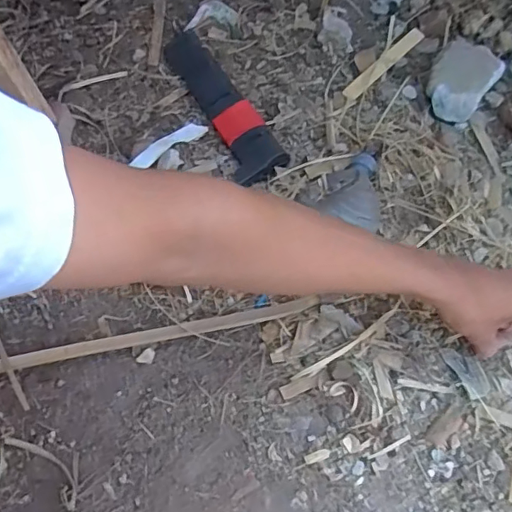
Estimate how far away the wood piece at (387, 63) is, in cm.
80.9
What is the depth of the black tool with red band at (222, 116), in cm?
74.7
